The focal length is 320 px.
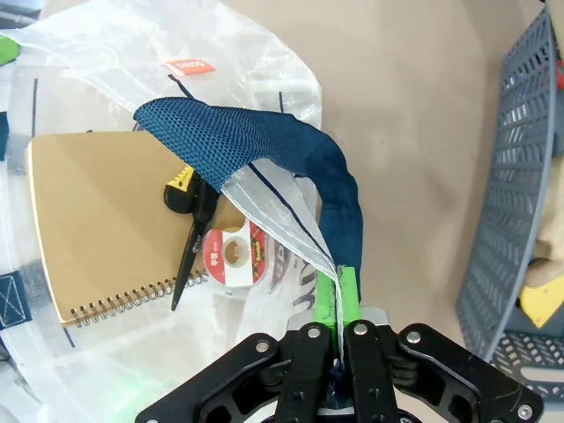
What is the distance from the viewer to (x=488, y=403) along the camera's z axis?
6.2 centimetres

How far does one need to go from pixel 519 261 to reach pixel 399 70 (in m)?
0.158

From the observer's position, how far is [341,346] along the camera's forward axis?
101mm

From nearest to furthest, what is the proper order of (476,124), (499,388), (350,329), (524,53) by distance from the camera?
1. (499,388)
2. (350,329)
3. (524,53)
4. (476,124)

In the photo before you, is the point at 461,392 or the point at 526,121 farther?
the point at 526,121

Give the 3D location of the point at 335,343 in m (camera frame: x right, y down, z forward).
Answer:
(0.020, 0.042, 0.105)

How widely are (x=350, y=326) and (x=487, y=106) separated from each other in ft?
0.662

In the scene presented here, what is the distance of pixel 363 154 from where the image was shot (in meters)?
0.228

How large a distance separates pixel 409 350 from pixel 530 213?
0.343ft

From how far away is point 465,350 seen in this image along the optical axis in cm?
8.3

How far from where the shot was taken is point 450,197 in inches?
8.36

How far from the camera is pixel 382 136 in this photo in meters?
0.222

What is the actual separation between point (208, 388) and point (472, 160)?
22.3cm

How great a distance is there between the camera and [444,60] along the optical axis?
19.8cm

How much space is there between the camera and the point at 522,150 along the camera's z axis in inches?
5.71

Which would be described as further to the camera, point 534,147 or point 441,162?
point 441,162

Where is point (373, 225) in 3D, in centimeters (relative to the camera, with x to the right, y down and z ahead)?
(7.2, 0.3, 23.3)
